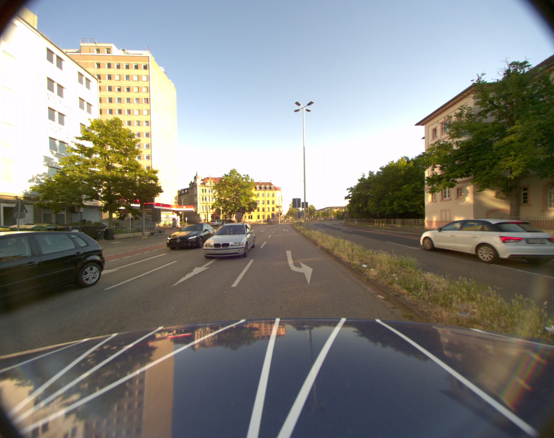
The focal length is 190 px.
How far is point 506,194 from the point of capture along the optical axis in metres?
15.6

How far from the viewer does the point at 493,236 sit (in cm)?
617

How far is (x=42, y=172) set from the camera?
17.6m

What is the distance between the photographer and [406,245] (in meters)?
11.4

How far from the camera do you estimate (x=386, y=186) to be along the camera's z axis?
3232 cm

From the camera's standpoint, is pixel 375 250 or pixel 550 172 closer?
pixel 375 250

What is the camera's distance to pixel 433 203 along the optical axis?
72.3 ft

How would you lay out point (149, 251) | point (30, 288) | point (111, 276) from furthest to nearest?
point (149, 251), point (111, 276), point (30, 288)

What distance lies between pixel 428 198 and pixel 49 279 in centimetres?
2928

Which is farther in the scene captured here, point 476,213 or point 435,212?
point 435,212

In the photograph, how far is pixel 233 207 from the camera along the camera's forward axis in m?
54.3

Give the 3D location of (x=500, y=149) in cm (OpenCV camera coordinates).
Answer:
(1523, -492, 1333)

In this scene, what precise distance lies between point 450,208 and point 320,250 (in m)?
18.6

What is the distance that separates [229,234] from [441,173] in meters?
23.6

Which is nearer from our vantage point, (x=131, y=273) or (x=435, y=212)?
(x=131, y=273)

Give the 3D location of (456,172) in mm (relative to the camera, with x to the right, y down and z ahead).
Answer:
(14739, -3997, 16032)

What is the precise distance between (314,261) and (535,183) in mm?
21918

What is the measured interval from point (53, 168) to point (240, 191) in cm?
3703

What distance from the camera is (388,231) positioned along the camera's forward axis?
23.4 metres

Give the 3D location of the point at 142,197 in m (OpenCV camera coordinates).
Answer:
(-12.41, -2.18, 17.82)

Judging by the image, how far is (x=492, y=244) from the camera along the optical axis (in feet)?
19.6

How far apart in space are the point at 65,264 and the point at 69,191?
15.3m

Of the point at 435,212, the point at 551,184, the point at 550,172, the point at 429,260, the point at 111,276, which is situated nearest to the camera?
the point at 111,276
